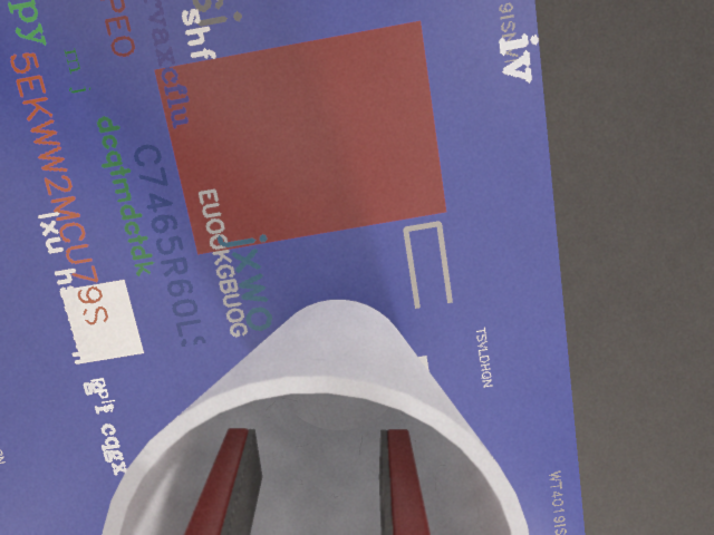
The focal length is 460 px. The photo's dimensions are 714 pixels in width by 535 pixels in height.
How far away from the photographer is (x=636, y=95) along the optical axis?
0.162 m

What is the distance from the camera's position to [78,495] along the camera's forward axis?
19.0 centimetres

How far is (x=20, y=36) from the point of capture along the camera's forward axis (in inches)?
6.24

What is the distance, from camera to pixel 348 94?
0.530ft

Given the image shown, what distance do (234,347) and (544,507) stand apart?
0.470 ft

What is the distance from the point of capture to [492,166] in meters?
0.166

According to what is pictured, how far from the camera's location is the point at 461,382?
0.181 m

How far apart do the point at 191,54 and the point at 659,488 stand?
247 millimetres

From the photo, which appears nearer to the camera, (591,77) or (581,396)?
(591,77)

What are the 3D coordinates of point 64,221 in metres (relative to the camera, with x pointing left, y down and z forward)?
(0.108, -0.017, 0.170)

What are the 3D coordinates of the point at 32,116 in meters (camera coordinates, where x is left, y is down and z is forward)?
(0.115, -0.054, 0.163)

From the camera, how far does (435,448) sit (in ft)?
0.432

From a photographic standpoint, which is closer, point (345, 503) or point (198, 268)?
point (345, 503)

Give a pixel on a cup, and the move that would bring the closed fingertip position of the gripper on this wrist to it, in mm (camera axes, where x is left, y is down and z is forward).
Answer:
(322, 438), offset (4, 21, 65)

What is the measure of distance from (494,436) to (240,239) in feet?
0.416

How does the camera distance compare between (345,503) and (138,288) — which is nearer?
(345,503)

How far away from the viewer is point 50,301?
0.175m

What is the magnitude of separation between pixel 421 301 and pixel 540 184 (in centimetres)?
6.1
